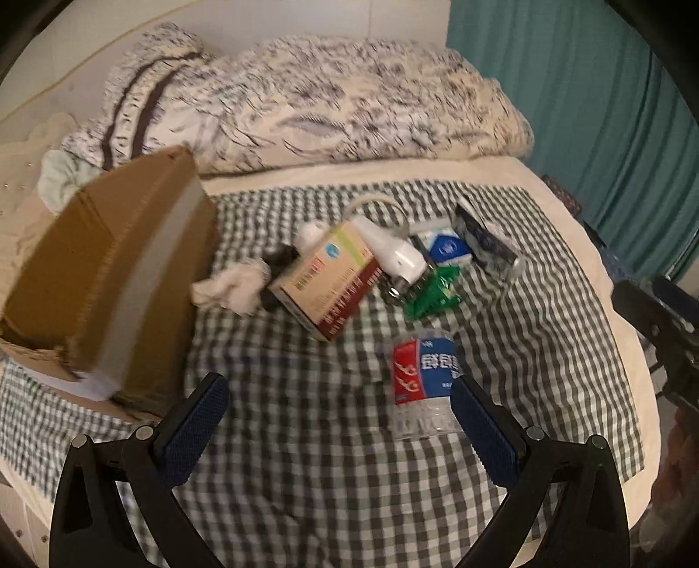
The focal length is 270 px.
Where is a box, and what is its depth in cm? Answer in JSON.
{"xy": [323, 286], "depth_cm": 25.4}
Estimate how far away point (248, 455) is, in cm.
20.0
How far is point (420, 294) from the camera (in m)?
0.287
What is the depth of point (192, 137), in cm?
37.4
